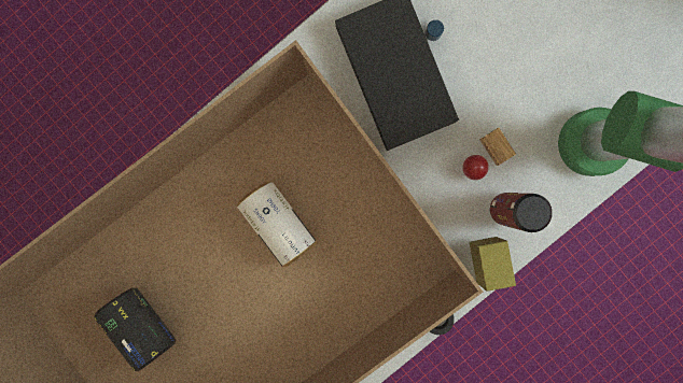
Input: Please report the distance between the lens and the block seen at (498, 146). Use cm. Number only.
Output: 81.1
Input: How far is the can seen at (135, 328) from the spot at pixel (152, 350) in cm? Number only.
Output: 4.1
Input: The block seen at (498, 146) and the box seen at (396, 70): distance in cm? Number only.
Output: 19.7
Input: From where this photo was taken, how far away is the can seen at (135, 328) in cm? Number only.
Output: 77.8
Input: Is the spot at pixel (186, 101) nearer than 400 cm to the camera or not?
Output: yes
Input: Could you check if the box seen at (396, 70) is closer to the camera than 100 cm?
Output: yes
